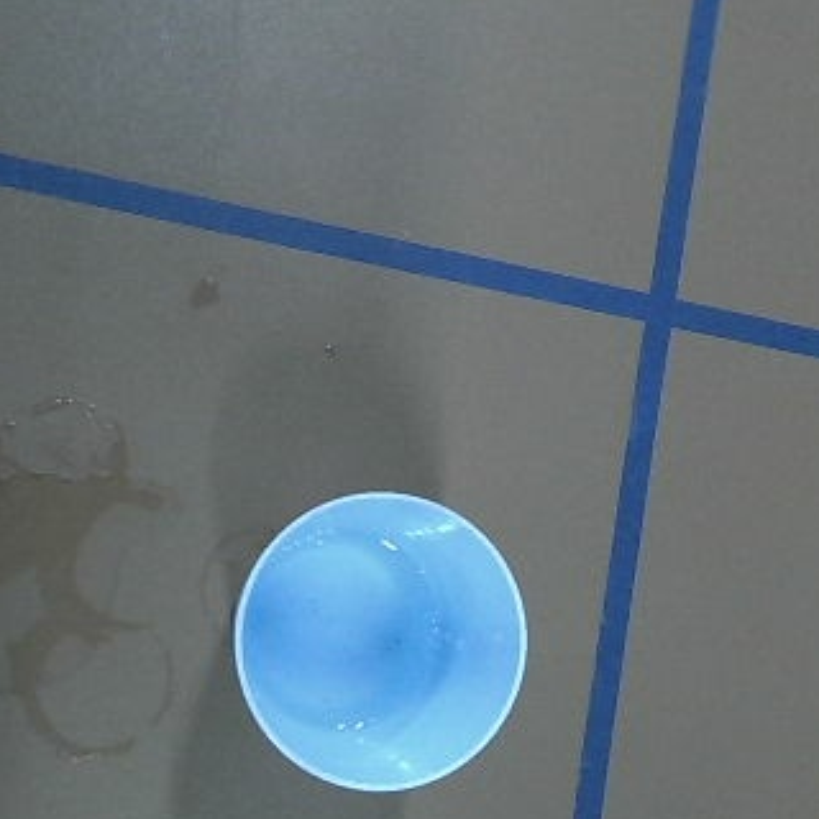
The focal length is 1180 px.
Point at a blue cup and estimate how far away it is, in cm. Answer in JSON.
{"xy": [380, 615], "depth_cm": 38.2}
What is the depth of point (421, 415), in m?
0.40
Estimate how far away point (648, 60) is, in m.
0.41
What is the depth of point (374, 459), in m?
0.39
